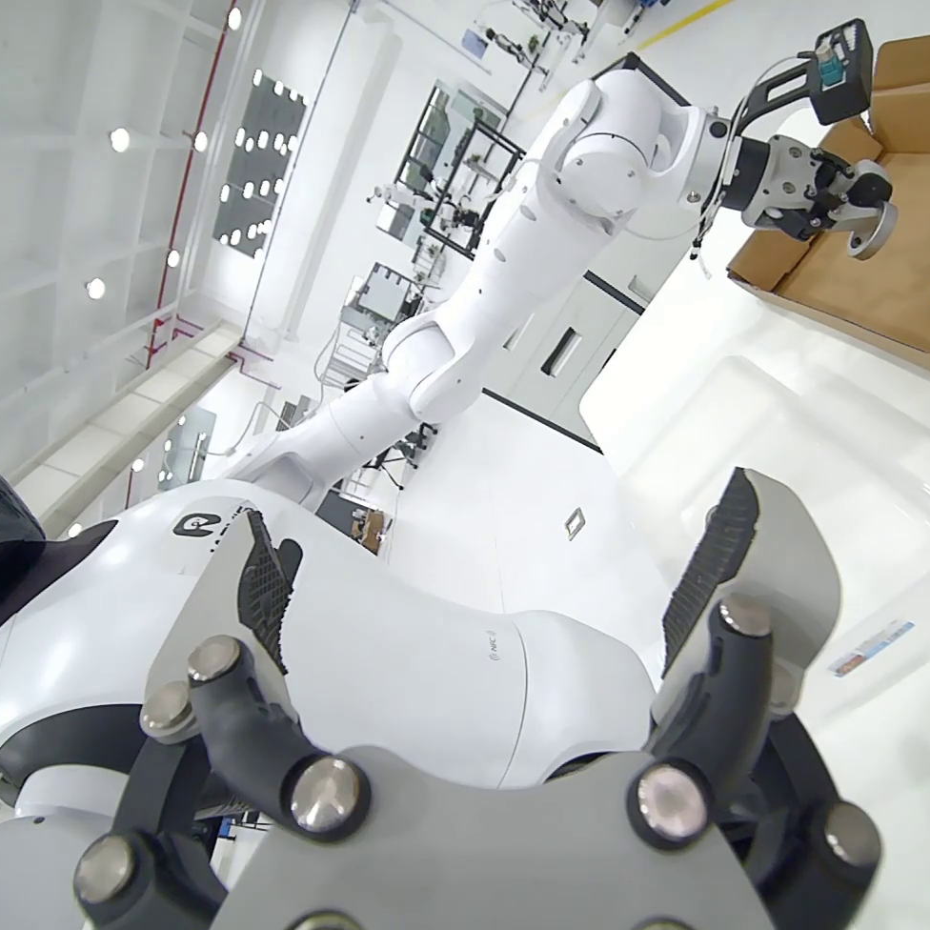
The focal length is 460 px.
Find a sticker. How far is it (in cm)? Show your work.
Pixel: (880, 640)
Edge pixels: (834, 673), (908, 621)
Apparent span = √((908 - 834)² + (673 - 621)²) = 90 px
True span ≈ 6.8 cm
Distance = focal length × true span / apparent span = 460 × 6.8 / 90 = 34.8 cm
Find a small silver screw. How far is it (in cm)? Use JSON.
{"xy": [673, 808], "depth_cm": 5.3}
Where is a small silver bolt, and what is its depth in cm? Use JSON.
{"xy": [215, 655], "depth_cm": 7.7}
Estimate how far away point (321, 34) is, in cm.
386.0
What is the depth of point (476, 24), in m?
3.843
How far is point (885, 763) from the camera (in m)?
0.299
